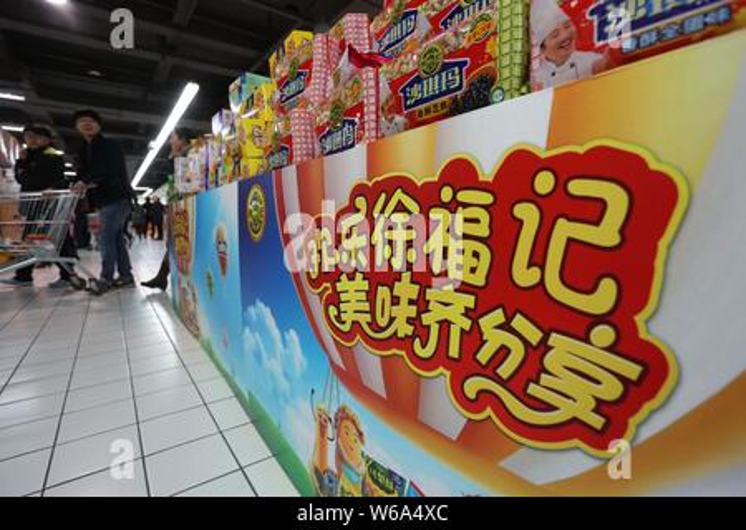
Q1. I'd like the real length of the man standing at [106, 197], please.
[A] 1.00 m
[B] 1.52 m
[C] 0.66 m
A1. B

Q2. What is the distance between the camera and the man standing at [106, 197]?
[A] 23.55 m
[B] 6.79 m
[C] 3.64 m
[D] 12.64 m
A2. C

